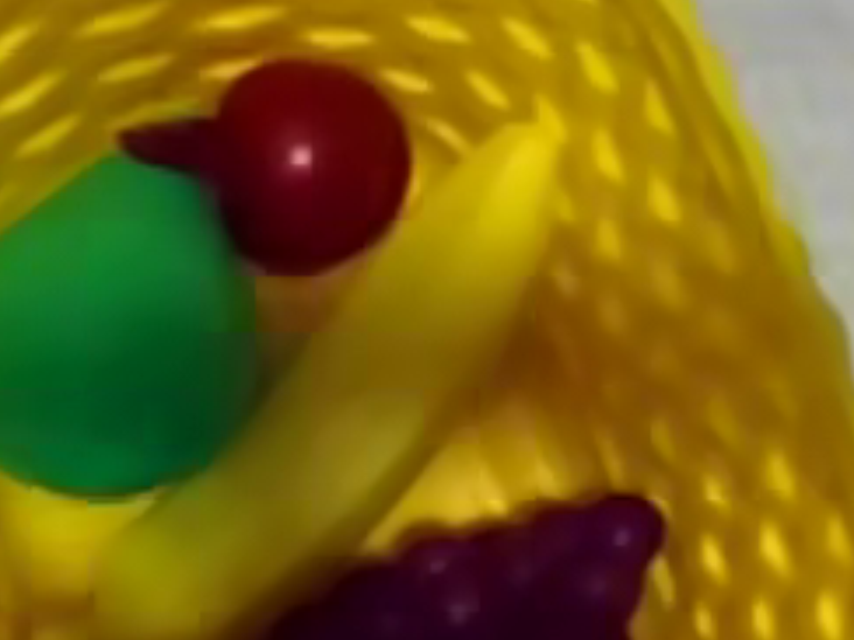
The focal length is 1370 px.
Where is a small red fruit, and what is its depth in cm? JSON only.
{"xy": [313, 159], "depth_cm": 27.8}
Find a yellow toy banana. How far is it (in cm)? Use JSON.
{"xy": [330, 424], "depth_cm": 28.3}
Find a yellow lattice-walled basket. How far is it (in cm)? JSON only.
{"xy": [785, 354], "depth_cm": 24.1}
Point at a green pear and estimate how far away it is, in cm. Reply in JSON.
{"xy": [103, 323], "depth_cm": 25.6}
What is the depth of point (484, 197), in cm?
28.4
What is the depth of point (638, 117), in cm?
25.4
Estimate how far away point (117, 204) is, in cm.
26.9
